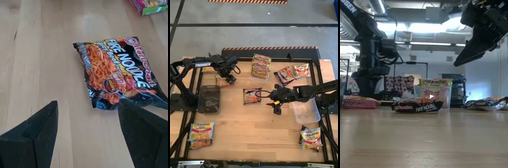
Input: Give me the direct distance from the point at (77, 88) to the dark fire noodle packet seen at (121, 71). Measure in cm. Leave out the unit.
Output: 7.2
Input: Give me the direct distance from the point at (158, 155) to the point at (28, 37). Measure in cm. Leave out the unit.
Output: 28.9
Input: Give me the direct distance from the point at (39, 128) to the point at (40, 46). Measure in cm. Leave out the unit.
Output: 24.2
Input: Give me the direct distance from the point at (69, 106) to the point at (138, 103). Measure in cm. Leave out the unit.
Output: 10.1
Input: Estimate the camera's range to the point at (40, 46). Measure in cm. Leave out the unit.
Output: 28.1
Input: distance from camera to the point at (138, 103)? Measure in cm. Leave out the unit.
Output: 22.6
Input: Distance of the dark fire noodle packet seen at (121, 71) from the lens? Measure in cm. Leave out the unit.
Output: 22.3
